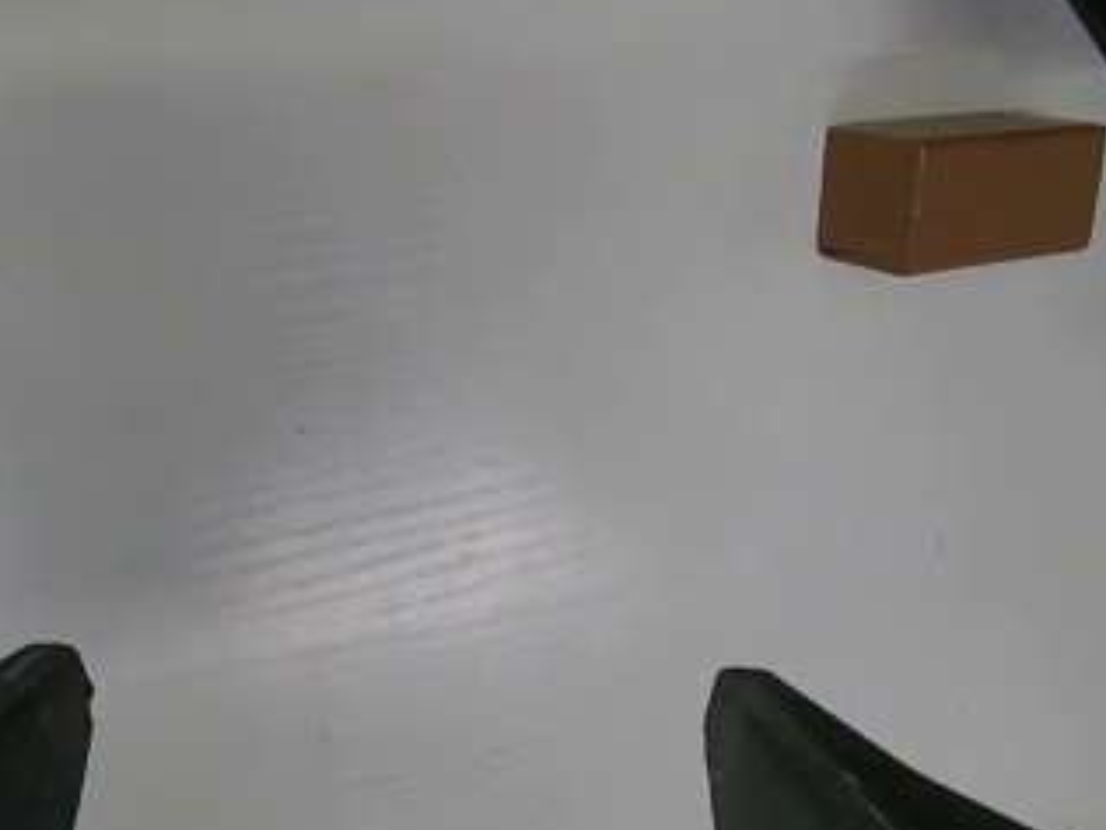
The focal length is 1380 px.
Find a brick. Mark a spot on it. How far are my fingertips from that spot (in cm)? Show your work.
Where the fingertips would meet: pixel (388, 685), depth ≈ 14.9 cm
Brick: pixel (964, 197), depth ≈ 30.2 cm
Forward = object depth - fingertip depth = 30.2 - 14.9 = 15.3 cm
Right of the fingertips ≈ 12.1 cm
Down from the fingertips ≈ -9.0 cm
Distance = √(forward² + right² + down²) = √(15.3² + 12.1² + (-9.0)²) = 21.5 cm
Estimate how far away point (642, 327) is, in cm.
31.0
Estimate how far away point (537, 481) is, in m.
0.311
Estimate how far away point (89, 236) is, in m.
0.247
